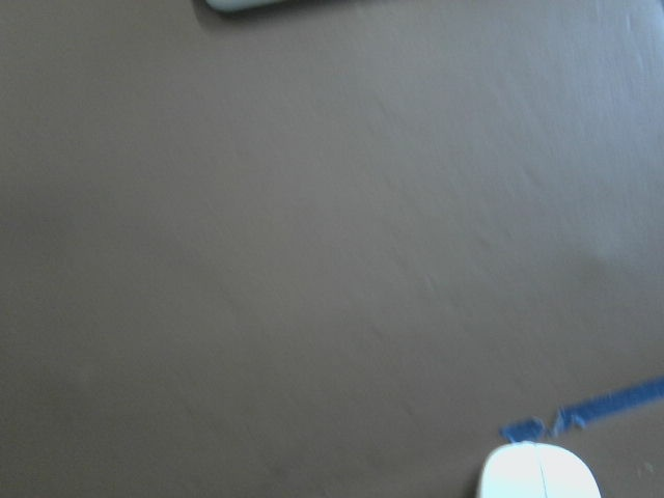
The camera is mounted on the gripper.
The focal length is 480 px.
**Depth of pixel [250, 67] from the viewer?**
9.1 in

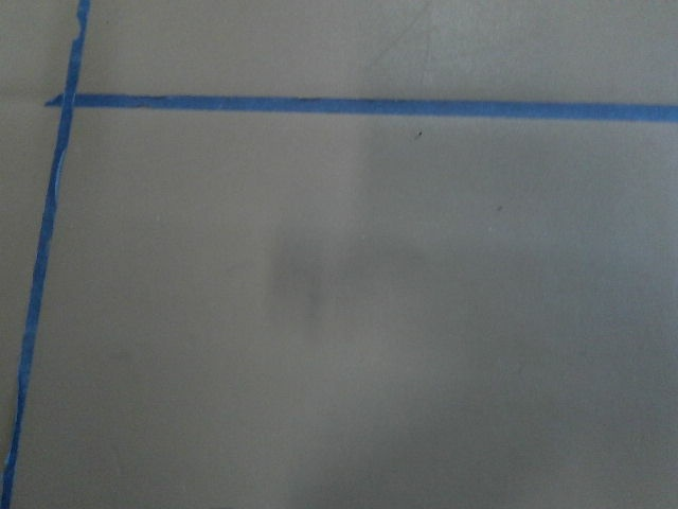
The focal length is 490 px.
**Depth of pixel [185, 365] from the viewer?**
12.1 in

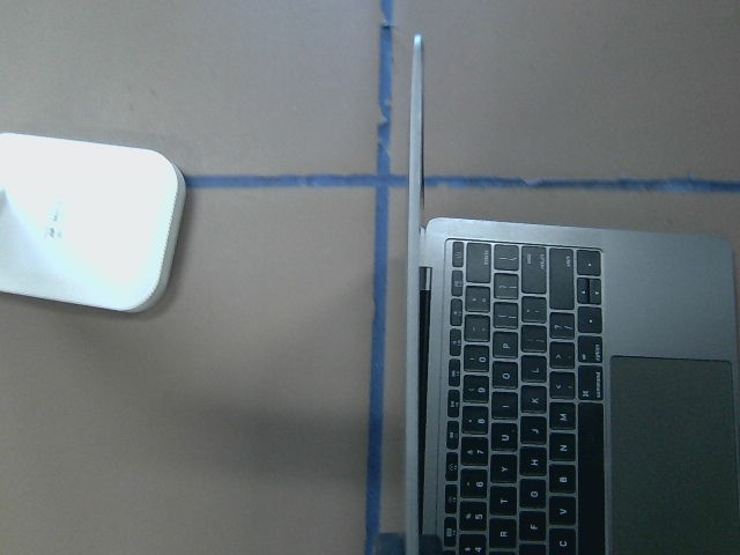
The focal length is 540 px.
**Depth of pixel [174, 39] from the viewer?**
17.2 in

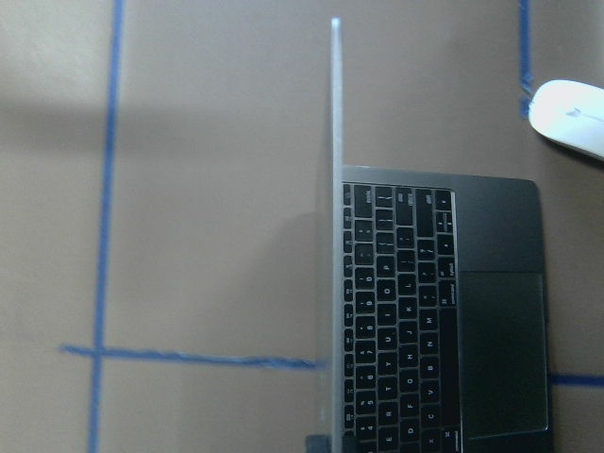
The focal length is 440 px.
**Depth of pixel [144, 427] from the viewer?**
16.1 in

